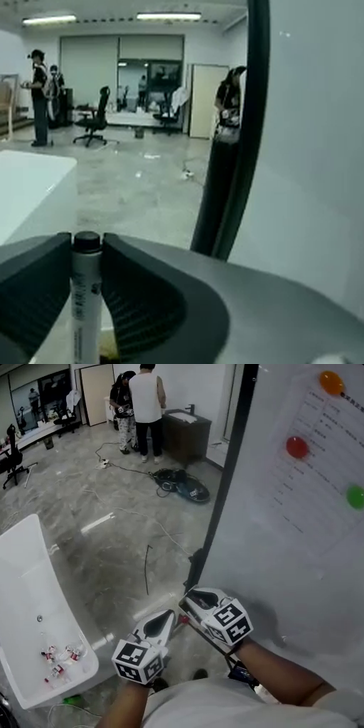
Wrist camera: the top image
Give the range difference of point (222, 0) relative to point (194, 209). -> 0.81 m
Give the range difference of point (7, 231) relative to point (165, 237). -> -1.21 m
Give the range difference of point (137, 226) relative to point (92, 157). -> -1.31 m
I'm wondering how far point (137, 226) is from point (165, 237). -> 0.27 m
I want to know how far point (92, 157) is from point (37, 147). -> 1.13 m
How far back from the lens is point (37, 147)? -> 3.27 m
